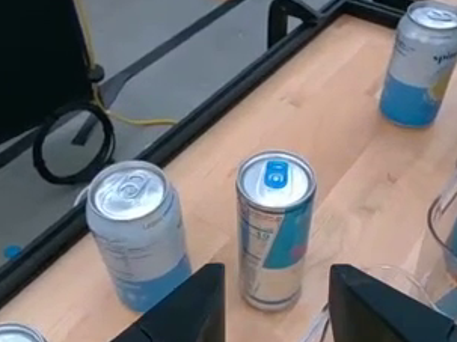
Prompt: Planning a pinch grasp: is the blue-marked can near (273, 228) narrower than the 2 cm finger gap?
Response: no

